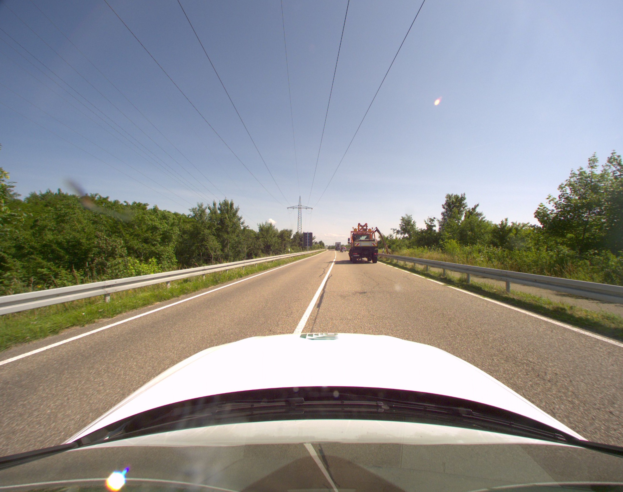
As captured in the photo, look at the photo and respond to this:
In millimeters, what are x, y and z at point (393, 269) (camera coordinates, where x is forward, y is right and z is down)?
(14627, 4865, 1568)

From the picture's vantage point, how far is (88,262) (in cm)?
1368

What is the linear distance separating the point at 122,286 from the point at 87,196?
56.2 meters

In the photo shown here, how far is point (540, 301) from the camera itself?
576 centimetres

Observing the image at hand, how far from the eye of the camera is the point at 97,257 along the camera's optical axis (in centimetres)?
1309

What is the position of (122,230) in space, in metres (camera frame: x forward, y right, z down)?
(14.25, -11.82, -0.84)

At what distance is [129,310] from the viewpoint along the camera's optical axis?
5.69m

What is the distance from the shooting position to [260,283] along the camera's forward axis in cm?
987

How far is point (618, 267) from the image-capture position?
24.1 feet

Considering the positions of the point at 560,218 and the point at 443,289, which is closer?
the point at 443,289

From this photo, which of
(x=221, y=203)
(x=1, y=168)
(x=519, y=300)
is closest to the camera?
(x=519, y=300)

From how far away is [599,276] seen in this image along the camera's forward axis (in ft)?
26.5

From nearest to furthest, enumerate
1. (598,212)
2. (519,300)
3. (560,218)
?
(519,300) < (598,212) < (560,218)

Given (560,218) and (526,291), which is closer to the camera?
(526,291)

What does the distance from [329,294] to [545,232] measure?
15244 millimetres

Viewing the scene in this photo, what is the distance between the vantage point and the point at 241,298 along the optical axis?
7.10 meters

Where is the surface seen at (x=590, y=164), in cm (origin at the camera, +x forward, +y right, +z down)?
(1294, 1526, -439)

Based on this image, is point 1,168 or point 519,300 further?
point 1,168

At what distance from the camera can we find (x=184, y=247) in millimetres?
27089

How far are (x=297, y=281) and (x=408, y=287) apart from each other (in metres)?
4.55

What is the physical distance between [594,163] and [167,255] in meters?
28.1

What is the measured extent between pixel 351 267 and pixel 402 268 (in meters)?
3.50

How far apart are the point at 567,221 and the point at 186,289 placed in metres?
19.1
